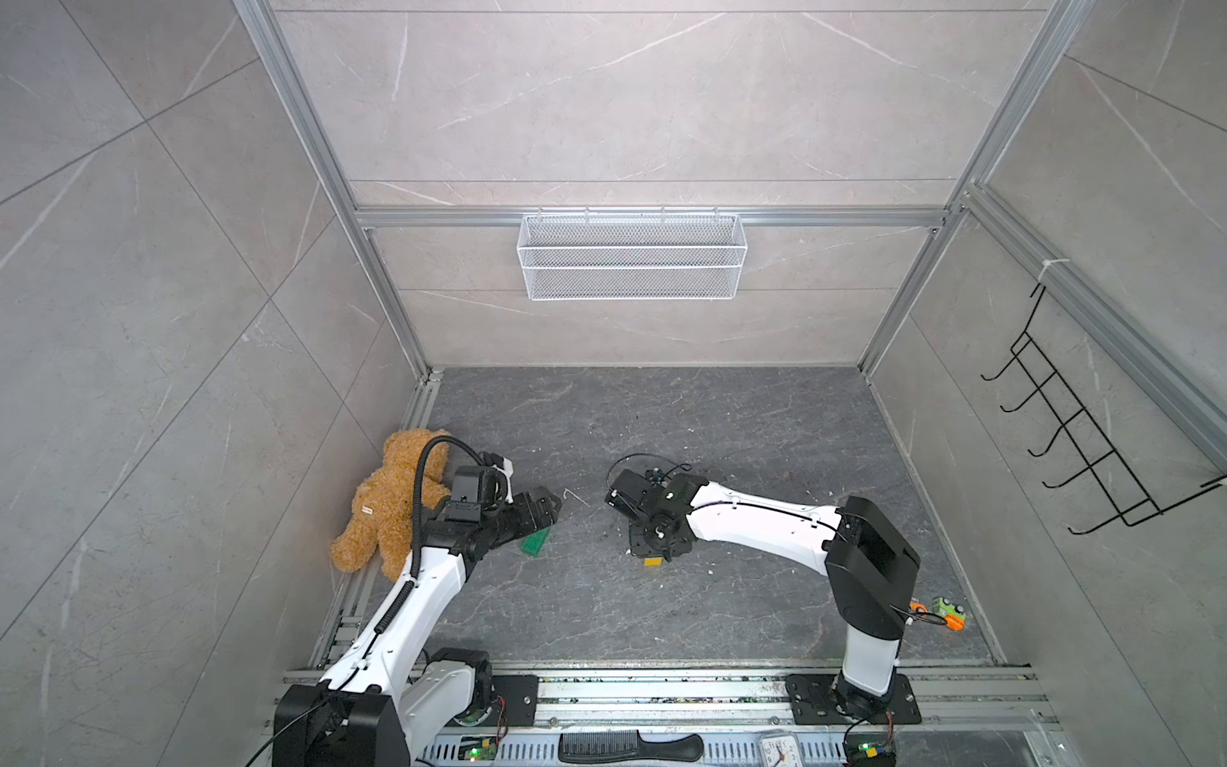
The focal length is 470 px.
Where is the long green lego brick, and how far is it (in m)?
(533, 543), 0.906 m
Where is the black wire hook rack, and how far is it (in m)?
(1129, 505), 0.594 m
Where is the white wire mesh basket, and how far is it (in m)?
(557, 264), 0.956 m
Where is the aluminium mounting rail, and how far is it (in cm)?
(980, 698), 76.6 cm
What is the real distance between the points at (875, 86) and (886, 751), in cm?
108.0
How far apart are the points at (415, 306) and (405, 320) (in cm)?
4.2
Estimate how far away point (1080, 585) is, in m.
0.702
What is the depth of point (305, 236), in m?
0.820
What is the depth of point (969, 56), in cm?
75.0
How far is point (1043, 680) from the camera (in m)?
0.771
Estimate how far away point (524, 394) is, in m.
1.183
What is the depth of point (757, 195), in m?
0.921
